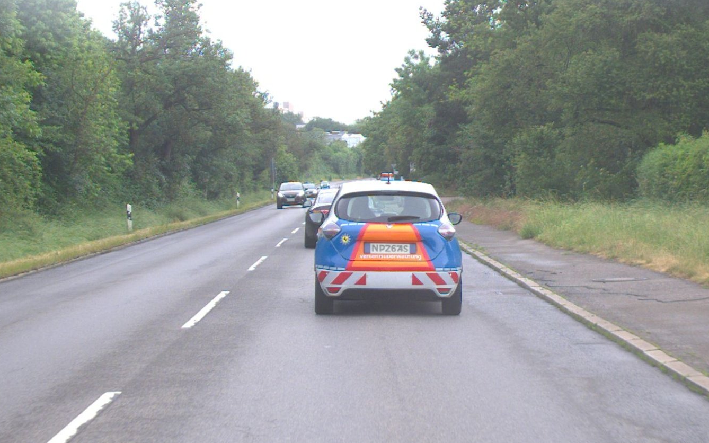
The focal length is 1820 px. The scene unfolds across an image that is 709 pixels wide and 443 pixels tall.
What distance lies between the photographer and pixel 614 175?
5779 centimetres

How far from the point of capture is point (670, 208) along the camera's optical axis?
143 ft

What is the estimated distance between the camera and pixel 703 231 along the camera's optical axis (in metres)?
36.0

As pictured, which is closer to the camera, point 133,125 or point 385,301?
point 385,301

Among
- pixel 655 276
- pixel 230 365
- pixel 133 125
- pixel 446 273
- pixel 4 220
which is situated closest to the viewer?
pixel 230 365

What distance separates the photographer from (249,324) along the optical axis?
19209 mm

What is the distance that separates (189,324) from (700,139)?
2725 cm

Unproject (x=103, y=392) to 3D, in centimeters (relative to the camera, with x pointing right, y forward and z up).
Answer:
(-182, 1321, -123)

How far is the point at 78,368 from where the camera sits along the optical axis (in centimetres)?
1536

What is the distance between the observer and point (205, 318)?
66.0 ft

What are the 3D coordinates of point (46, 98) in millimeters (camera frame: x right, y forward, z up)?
(-9659, 56961, 3812)

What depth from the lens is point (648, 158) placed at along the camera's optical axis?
2254 inches

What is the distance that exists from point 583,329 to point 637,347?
2.12 meters

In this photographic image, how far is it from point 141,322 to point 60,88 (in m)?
40.8

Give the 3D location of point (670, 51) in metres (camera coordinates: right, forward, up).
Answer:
(8.67, 49.71, 4.64)

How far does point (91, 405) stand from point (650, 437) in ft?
13.1

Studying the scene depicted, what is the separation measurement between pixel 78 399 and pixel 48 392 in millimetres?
654

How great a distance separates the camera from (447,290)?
1977 centimetres

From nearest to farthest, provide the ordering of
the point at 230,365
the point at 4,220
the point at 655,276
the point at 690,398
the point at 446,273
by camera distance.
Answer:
the point at 690,398 → the point at 230,365 → the point at 446,273 → the point at 655,276 → the point at 4,220

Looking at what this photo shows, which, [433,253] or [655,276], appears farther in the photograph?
[655,276]

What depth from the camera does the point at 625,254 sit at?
1283 inches

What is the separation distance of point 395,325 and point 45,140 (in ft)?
134
